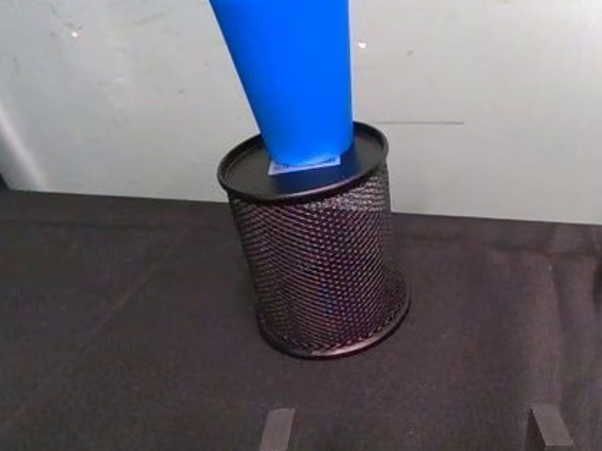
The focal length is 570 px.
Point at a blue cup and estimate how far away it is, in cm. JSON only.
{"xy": [282, 18], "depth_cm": 22.7}
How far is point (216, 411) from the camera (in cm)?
27.8
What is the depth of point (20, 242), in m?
0.441
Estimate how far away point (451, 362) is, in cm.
28.3
